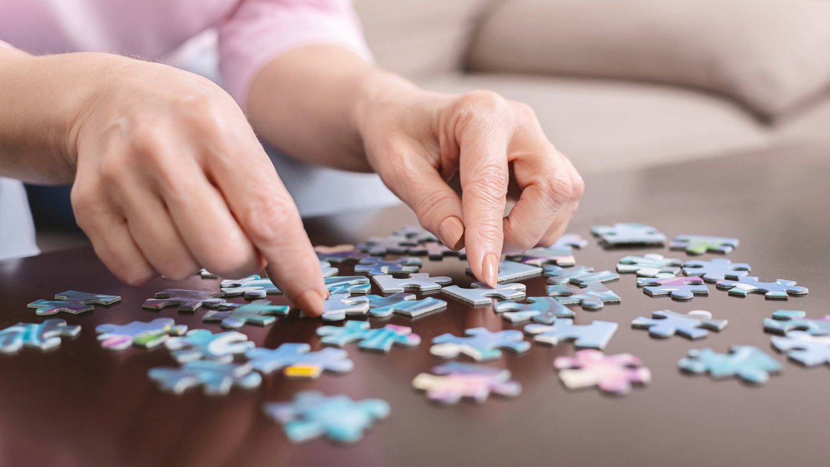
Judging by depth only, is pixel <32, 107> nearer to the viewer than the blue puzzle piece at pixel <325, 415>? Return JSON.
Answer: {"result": false}
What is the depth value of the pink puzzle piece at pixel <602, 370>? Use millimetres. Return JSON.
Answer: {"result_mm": 302}
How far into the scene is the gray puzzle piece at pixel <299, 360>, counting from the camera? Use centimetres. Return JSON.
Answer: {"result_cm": 30.7}
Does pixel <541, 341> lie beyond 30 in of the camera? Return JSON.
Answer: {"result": false}
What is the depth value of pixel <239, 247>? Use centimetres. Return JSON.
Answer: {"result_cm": 32.6}
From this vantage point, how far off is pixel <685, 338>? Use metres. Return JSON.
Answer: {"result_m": 0.324}
